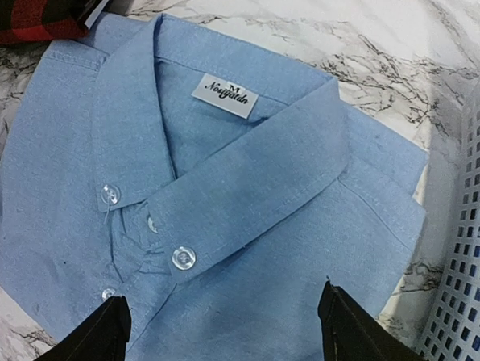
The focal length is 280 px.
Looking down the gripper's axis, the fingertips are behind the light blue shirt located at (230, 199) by 0.054 m.
